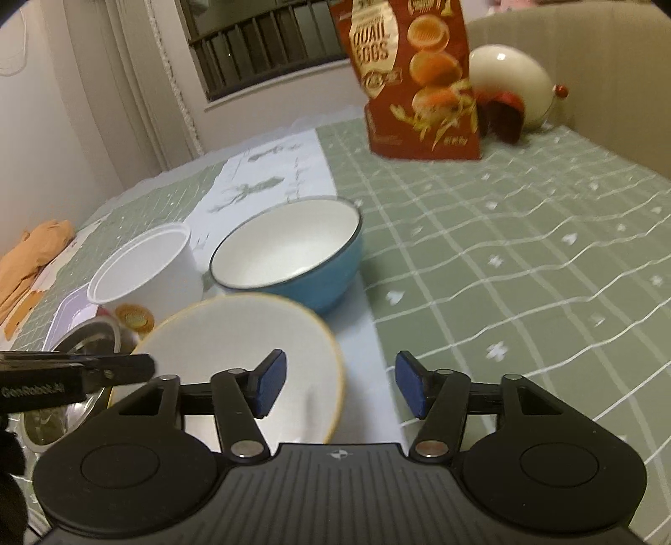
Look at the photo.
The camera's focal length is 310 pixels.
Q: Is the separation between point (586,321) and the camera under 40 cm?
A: yes
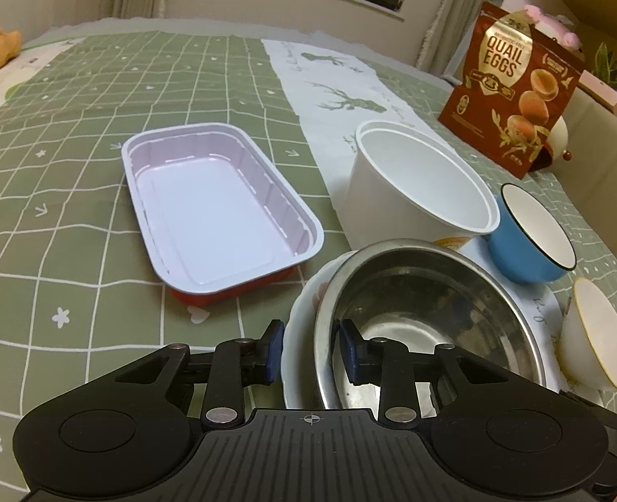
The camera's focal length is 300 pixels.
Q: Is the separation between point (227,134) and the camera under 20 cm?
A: no
